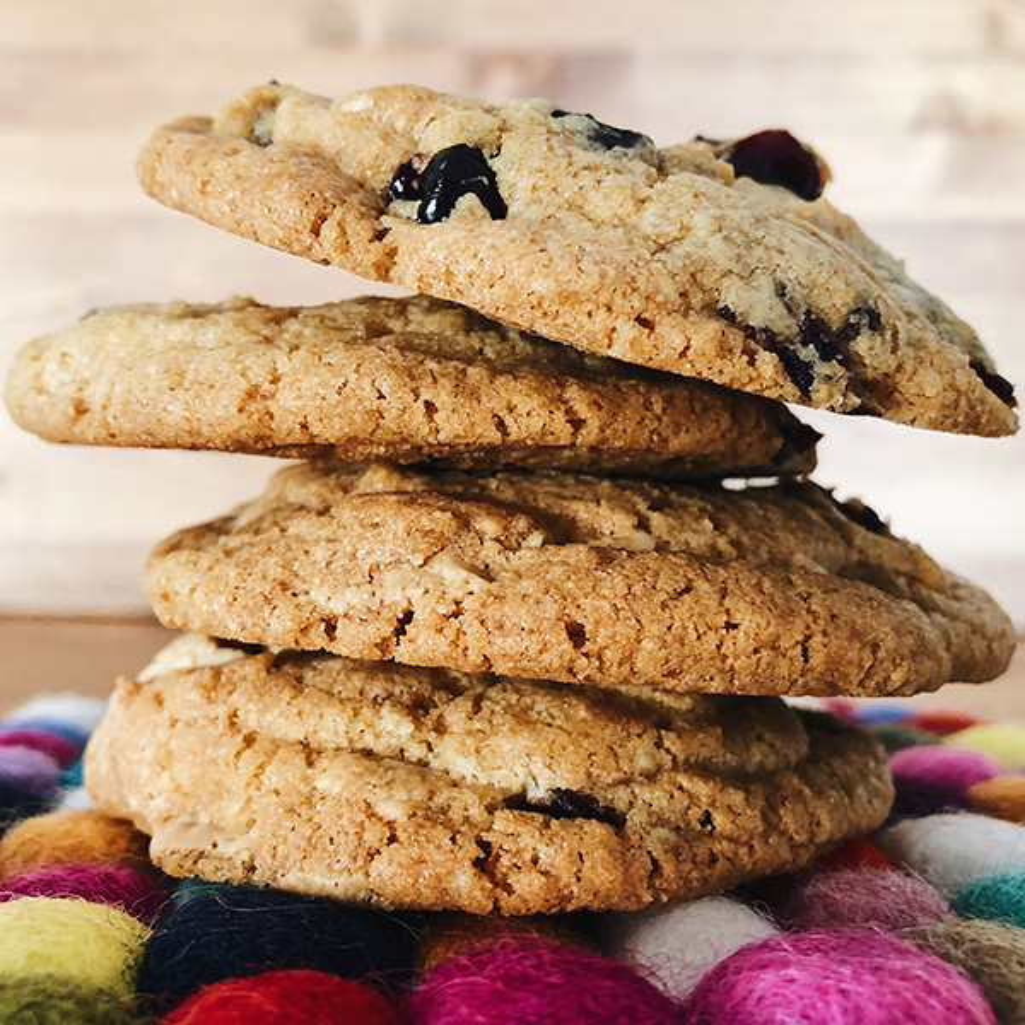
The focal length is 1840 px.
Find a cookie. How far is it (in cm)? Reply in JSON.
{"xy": [590, 243], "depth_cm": 16.0}
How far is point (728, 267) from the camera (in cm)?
16.2
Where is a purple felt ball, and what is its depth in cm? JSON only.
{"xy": [861, 901], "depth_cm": 17.1}
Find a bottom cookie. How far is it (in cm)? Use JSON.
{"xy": [468, 781], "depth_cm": 16.9}
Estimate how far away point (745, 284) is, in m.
0.162
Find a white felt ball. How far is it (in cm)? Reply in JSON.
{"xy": [684, 938], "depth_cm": 16.3}
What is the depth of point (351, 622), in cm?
16.4
